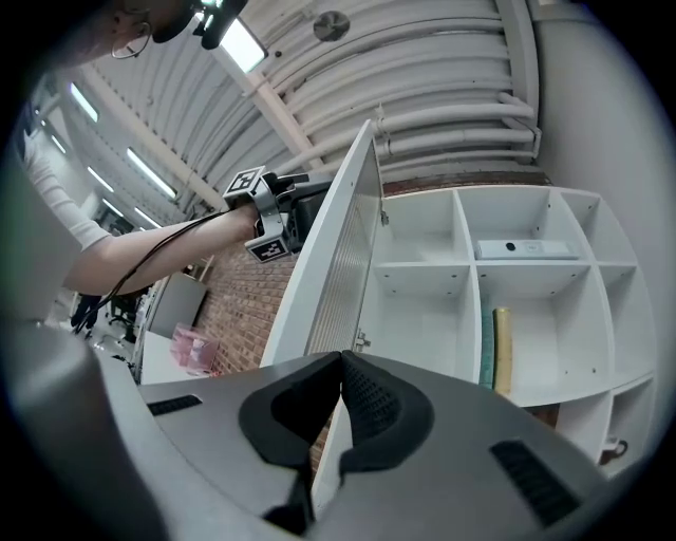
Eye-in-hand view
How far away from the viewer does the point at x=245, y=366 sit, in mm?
The camera is 1062mm from the point at x=245, y=366.
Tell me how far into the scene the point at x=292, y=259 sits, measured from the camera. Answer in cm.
About 143.5cm from the camera.
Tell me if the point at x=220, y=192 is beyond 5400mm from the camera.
No
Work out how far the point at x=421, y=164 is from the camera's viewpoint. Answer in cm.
The depth is 107.4cm.
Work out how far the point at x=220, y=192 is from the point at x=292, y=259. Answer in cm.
Looks like 268.8cm.
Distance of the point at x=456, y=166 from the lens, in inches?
About 39.3in from the camera.
